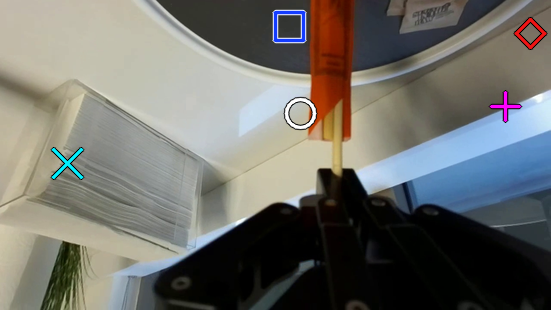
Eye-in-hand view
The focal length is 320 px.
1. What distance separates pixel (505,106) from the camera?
367 mm
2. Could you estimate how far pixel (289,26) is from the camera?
354 mm
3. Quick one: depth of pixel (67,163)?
398 mm
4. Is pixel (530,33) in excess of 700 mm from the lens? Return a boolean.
false
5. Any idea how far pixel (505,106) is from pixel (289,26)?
265 mm
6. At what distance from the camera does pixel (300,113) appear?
517 mm
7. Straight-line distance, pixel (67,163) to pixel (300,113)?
334 mm
